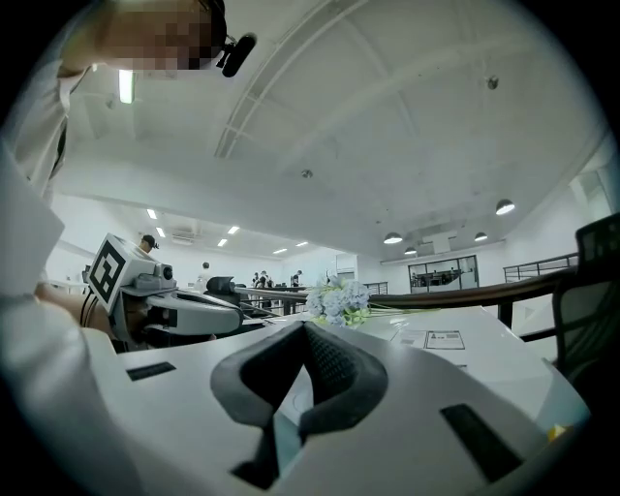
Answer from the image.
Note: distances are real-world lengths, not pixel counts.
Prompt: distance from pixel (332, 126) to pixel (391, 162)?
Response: approx. 1.49 m

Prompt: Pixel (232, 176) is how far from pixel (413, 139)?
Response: approx. 3.45 m

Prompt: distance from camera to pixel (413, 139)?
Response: approx. 2.03 m

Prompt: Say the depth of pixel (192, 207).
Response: approx. 2.03 m

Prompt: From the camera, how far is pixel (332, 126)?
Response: approx. 1.97 m

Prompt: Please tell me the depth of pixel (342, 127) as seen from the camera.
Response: approx. 2.00 m

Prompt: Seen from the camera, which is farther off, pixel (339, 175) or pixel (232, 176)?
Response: pixel (339, 175)

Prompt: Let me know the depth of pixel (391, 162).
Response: approx. 2.58 m

